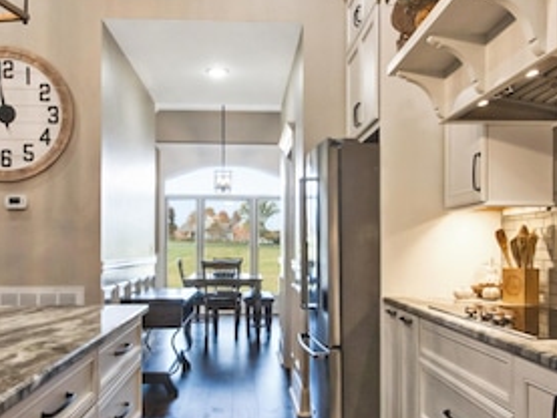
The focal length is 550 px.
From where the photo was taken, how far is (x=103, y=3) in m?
3.81

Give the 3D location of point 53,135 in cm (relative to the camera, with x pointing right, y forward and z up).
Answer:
(-147, 367, 46)

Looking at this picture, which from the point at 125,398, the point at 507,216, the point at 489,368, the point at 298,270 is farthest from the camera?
the point at 298,270

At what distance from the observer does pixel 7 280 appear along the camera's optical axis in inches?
141

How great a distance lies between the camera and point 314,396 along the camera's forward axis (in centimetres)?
316

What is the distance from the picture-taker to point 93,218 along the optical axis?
12.1 feet

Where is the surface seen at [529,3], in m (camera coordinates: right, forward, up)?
(0.71, 1.63, 0.58)

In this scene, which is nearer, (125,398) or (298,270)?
(125,398)

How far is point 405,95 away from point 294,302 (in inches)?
86.1

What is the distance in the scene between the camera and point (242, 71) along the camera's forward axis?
550 centimetres

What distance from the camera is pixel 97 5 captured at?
150 inches

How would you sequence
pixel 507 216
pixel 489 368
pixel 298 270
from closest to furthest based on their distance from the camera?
pixel 489 368, pixel 507 216, pixel 298 270

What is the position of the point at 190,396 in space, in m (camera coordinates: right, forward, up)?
(-0.67, 4.06, -1.43)

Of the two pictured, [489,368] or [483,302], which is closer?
[489,368]

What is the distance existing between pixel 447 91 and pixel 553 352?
4.82 ft

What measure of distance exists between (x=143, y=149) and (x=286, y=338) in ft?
8.22

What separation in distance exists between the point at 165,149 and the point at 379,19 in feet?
20.4

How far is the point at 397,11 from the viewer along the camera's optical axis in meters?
2.38

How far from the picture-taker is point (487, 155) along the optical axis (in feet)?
7.74

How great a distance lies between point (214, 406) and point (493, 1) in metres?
3.10

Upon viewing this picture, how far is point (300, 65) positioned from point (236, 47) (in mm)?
848

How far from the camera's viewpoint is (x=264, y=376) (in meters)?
4.70

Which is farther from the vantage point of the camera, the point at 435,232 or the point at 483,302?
the point at 435,232
